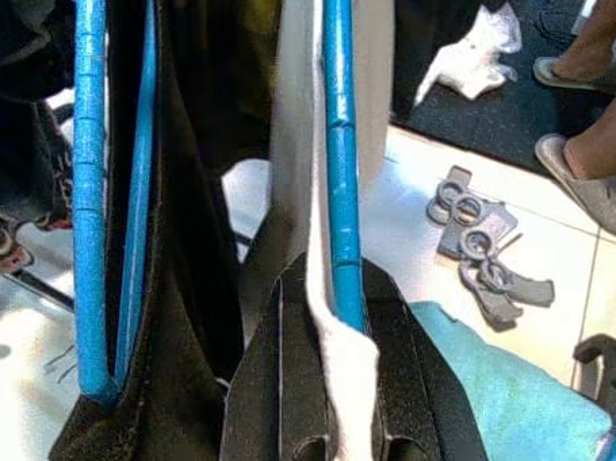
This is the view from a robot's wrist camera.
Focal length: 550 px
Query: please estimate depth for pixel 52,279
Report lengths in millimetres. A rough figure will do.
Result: 921
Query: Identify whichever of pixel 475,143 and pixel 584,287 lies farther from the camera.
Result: pixel 475,143
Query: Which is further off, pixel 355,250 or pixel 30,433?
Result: pixel 30,433
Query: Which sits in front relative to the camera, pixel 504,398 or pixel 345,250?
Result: pixel 345,250
